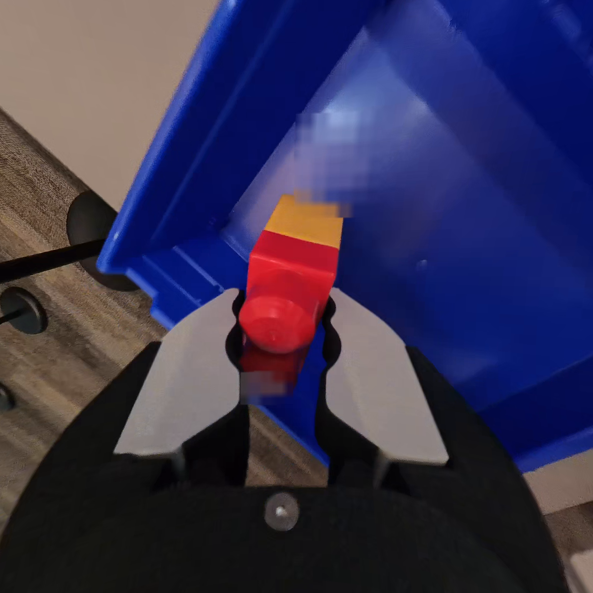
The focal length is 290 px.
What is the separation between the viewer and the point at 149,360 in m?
0.082

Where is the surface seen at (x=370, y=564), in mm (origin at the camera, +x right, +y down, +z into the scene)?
(11, 41, 42)

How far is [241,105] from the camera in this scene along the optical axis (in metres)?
0.138

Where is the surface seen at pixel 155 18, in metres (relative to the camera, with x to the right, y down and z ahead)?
(-0.090, -0.175, 0.190)

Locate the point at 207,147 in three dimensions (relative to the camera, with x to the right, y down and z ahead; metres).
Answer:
(-0.043, -0.071, 0.141)

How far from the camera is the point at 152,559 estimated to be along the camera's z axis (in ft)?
0.132

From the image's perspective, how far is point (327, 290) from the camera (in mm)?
105

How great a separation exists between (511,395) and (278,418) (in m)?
0.198

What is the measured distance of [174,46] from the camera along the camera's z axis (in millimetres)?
194

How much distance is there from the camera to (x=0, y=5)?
0.204 metres

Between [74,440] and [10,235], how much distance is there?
1.671 m

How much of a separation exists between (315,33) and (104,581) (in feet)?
0.638

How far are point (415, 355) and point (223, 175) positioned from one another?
145 millimetres

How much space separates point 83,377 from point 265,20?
1.830 metres

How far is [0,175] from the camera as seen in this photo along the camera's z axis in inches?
43.55

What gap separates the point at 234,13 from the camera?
0.099 m

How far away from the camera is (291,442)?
4.422 ft
